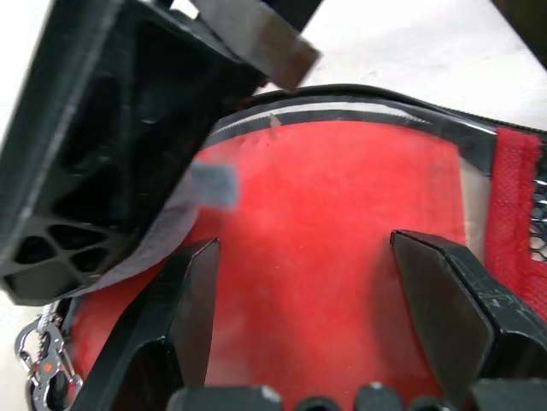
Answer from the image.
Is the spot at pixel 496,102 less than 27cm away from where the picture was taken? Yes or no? yes
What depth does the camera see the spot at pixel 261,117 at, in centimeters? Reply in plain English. The camera is separated from the spot at pixel 261,117 by 14.0cm.
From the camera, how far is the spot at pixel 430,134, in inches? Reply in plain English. The camera sees the spot at pixel 430,134 at a depth of 4.6in.
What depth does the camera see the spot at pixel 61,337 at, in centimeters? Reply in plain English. The range from the camera to the spot at pixel 61,337 is 11.2cm.
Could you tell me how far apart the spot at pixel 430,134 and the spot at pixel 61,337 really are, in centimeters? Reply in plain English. The Euclidean distance from the spot at pixel 430,134 to the spot at pixel 61,337 measures 14.5cm.
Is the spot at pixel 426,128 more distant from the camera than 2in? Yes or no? yes
